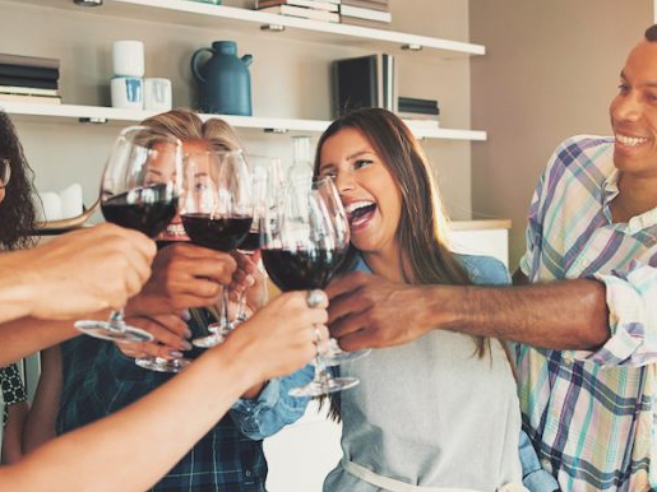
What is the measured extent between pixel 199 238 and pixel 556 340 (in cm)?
58

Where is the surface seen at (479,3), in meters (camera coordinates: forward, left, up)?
(4.74, -0.72, 1.15)

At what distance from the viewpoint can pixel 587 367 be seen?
1719mm

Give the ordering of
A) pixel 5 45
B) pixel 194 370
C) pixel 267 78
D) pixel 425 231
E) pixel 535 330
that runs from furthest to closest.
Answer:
1. pixel 267 78
2. pixel 5 45
3. pixel 425 231
4. pixel 535 330
5. pixel 194 370

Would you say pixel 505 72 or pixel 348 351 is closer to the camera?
pixel 348 351

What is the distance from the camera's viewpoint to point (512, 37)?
181 inches

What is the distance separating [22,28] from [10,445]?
195 centimetres

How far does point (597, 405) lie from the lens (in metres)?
1.72

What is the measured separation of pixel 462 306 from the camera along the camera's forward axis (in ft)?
4.47

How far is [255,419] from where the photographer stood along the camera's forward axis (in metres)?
1.58

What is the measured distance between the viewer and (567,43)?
4338mm

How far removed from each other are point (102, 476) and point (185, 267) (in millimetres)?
382

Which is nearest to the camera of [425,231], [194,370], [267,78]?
[194,370]

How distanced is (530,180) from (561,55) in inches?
22.4

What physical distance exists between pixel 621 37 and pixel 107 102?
211 centimetres

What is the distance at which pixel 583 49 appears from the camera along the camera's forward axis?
14.0ft

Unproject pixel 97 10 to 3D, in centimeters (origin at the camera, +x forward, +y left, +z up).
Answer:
(349, 79, 81)

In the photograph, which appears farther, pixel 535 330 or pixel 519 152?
pixel 519 152

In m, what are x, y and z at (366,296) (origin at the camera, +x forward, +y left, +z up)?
(1.29, -0.05, -0.07)

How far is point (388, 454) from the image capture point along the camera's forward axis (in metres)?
1.59

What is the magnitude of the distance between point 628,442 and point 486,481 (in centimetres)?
29

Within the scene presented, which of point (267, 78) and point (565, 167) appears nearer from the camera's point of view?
point (565, 167)

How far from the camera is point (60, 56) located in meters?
3.44
